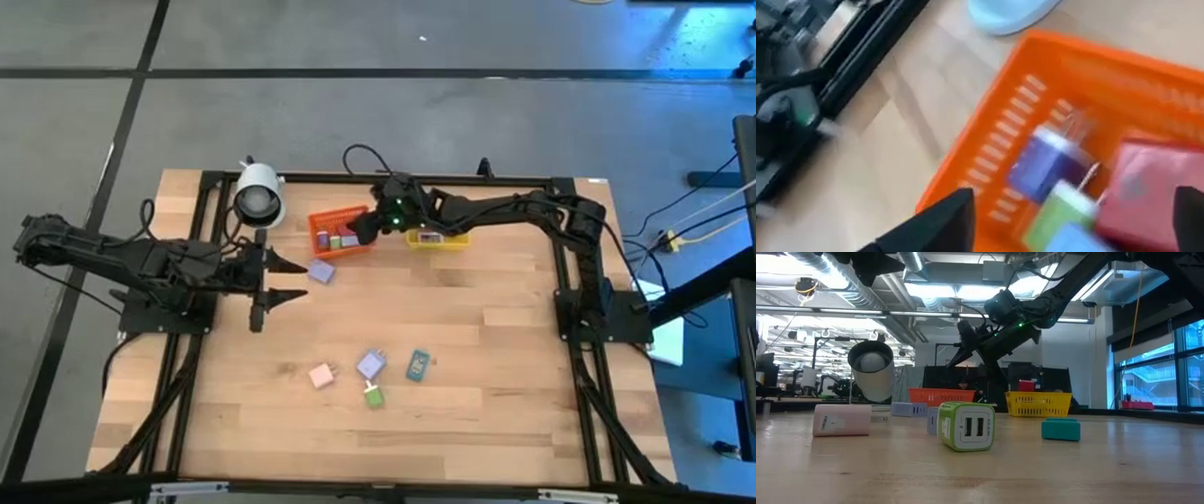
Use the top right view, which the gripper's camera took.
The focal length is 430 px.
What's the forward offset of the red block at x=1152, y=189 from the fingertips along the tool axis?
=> ~58 mm.
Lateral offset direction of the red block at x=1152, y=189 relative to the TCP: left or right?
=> Right.
